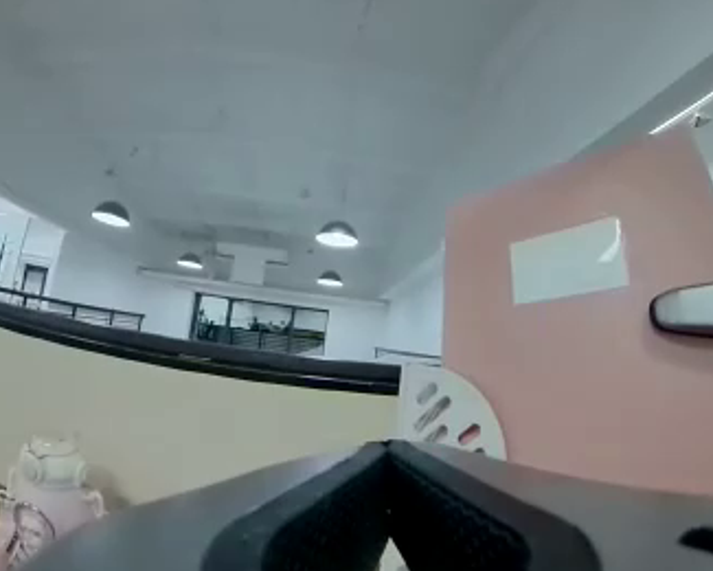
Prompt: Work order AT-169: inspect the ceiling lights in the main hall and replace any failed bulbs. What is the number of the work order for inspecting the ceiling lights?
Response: The work order number is AT-169.

Prompt: How far off is the point @ (606,345) from whoever took this picture?
Response: 0.19 m.

Prompt: If I'm looking through this camera, how far away is the point @ (448,416)?
Response: 0.25 m.

Prompt: Is point (183,185) nearer to the point the photo was taken from than point (194,9)? Return a boolean.
Response: False

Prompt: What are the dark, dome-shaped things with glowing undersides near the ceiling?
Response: Hanging lamps

Prompt: Is the gap between the camera and point (207,86) smaller than 1 m? Return a boolean.
Response: False

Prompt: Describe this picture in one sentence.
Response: A gripper's dark jaws point toward a cream-coloured partition with a pink panel on the right and a pale bottle-like item on the left, in a large white room with hanging dome lamps.

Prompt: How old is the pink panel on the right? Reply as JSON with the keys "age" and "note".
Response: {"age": null, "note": "The photo doesn't show how old the panel is."}

